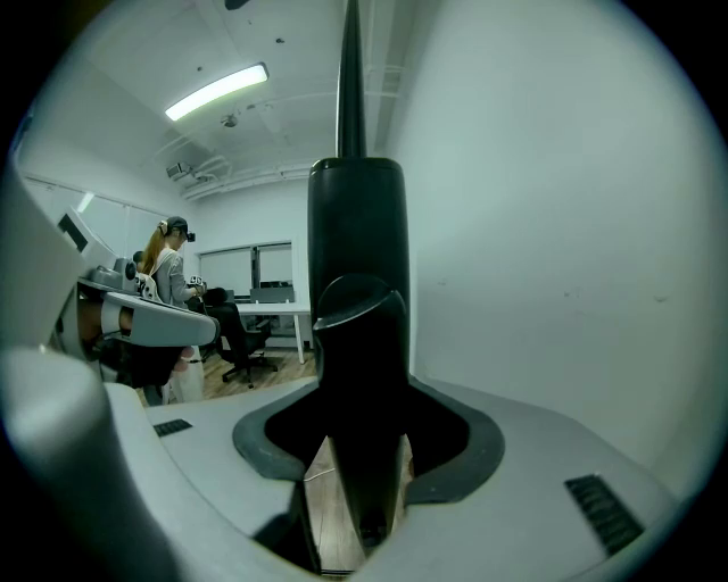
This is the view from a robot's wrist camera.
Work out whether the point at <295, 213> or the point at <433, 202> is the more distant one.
The point at <295, 213>
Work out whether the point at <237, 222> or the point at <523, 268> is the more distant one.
The point at <237, 222>
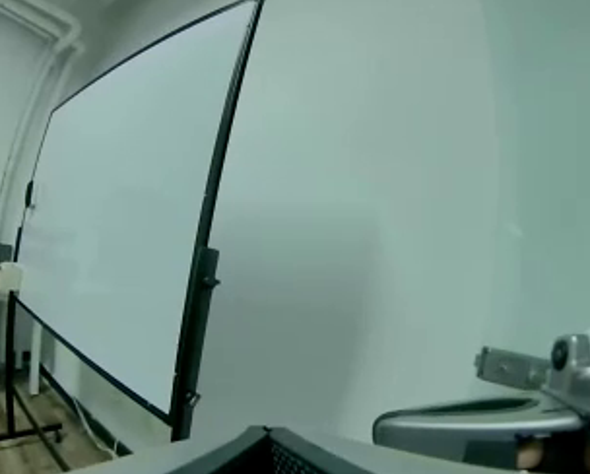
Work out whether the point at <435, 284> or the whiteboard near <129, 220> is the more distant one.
The point at <435, 284>
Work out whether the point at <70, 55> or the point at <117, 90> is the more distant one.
The point at <70, 55>
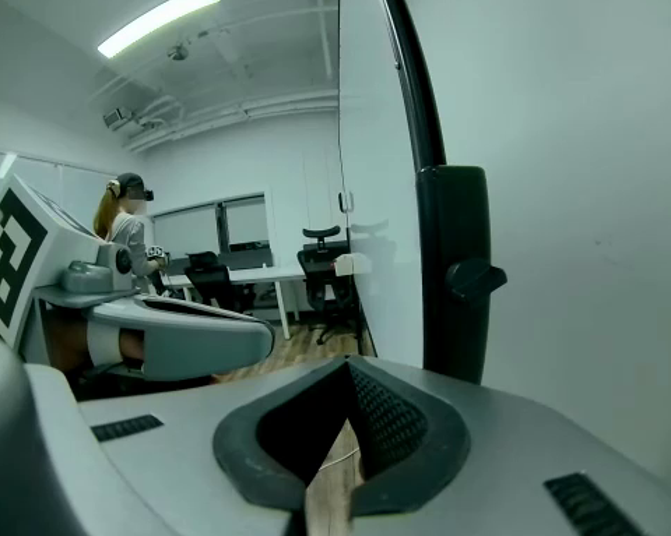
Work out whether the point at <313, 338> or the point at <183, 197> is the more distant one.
The point at <183, 197>
